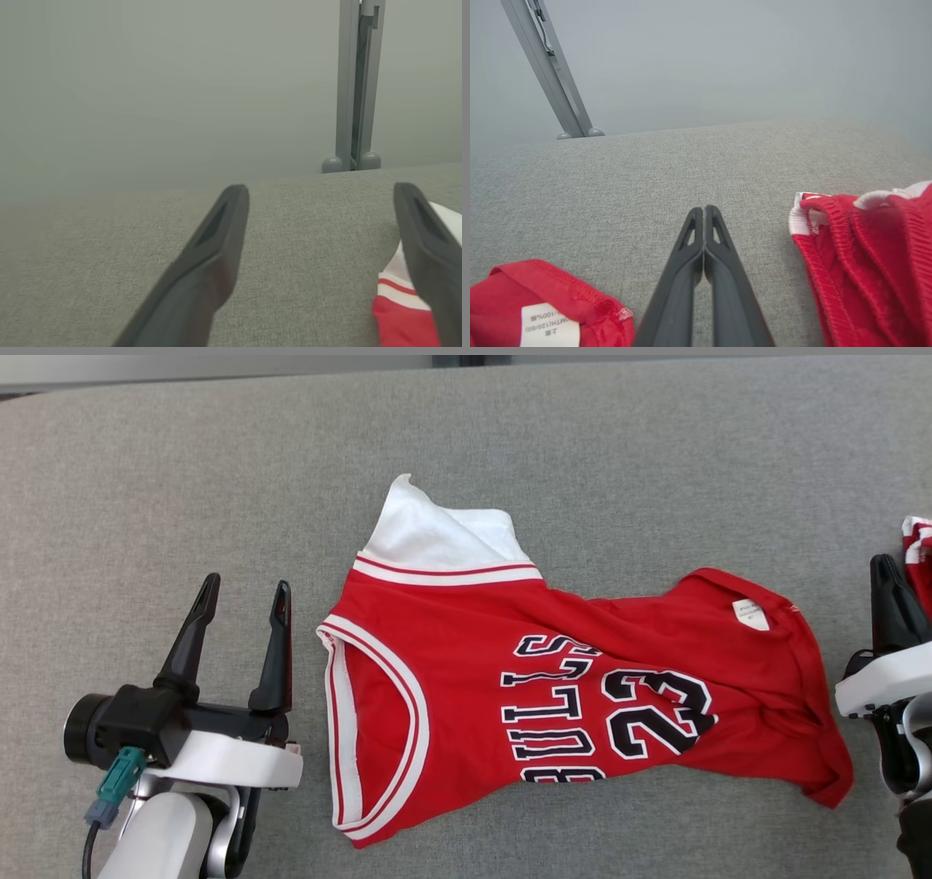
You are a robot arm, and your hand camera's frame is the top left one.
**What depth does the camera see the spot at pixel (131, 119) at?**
Roughly 66.3 cm

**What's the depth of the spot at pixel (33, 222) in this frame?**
Roughly 37.4 cm

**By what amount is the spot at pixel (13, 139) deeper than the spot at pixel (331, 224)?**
Roughly 40.6 cm

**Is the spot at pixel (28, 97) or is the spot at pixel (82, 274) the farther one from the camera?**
The spot at pixel (28, 97)

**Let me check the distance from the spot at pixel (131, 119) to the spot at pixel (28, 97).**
Roughly 15.4 cm

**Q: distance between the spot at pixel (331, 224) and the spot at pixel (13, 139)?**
Roughly 60.1 cm

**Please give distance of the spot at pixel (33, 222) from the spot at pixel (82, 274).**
Roughly 11.2 cm

